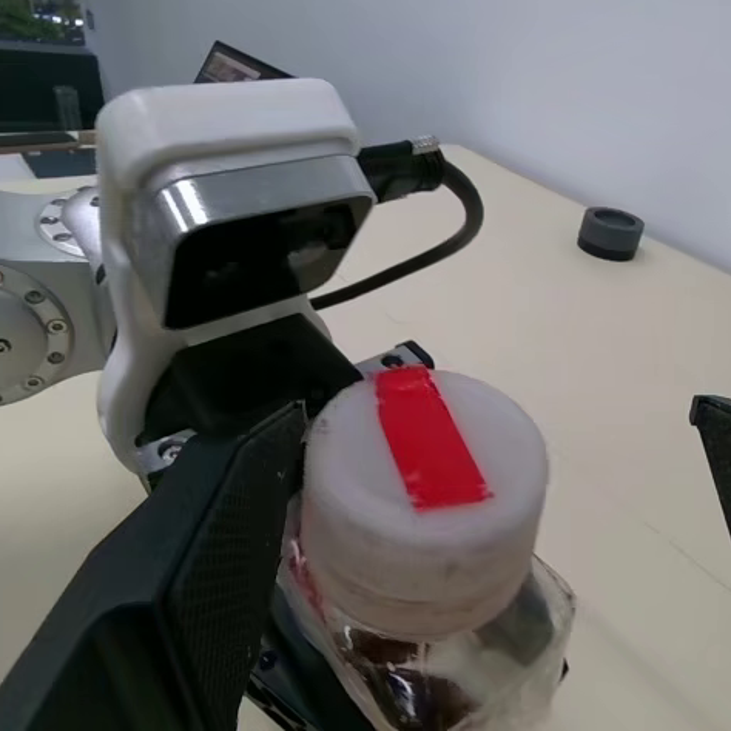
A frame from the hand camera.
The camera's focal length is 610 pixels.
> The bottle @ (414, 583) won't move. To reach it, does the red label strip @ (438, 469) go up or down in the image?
down
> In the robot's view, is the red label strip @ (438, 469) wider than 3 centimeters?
nope
